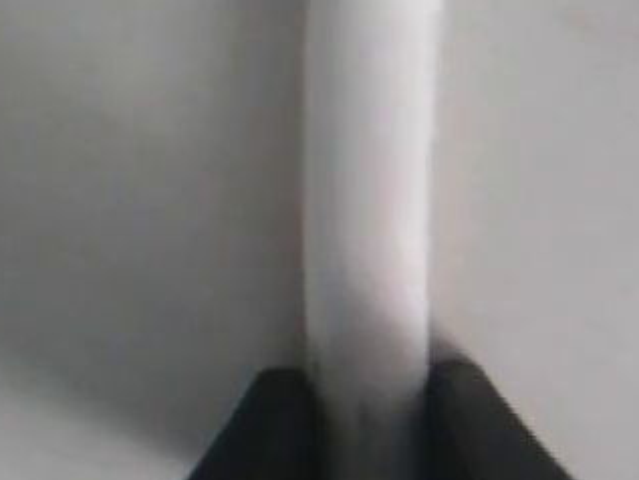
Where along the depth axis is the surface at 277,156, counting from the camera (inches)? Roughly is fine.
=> 4 inches
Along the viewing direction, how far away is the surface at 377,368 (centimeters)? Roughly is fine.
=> 10 centimeters
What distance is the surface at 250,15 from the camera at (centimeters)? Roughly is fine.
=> 10 centimeters
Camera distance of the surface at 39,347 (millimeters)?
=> 116 millimeters
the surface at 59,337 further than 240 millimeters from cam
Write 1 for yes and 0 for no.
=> 0
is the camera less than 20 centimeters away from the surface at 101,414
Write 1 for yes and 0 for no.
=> 1
